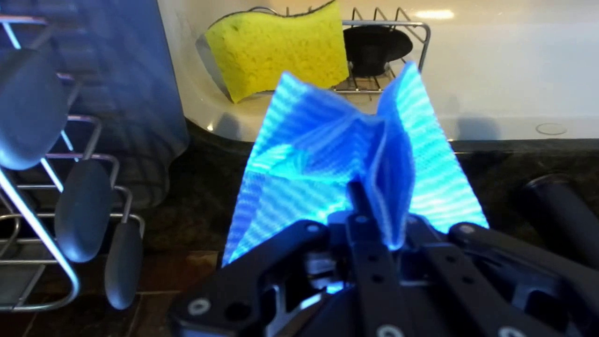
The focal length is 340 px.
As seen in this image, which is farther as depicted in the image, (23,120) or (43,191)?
(43,191)

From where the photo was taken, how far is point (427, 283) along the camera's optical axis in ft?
0.316

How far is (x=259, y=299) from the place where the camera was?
93 mm

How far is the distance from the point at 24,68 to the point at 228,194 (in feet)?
0.706

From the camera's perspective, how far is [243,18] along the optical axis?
28.4cm

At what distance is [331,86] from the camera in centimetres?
33.0

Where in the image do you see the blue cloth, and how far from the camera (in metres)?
[323,157], 0.153 metres

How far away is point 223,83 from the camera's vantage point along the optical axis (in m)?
0.329

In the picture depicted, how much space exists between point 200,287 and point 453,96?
343 millimetres

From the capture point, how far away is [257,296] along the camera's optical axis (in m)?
0.092

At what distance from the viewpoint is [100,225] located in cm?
18.7

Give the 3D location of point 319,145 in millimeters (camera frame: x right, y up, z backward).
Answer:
(8, 11, -153)

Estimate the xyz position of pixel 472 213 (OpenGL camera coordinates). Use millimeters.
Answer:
(76, -19, -153)

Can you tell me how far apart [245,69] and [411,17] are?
0.227 m

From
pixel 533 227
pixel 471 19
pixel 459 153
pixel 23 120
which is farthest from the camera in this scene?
pixel 471 19

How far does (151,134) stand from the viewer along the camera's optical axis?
0.860 feet

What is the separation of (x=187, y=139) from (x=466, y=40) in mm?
352

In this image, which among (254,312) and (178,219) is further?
(178,219)
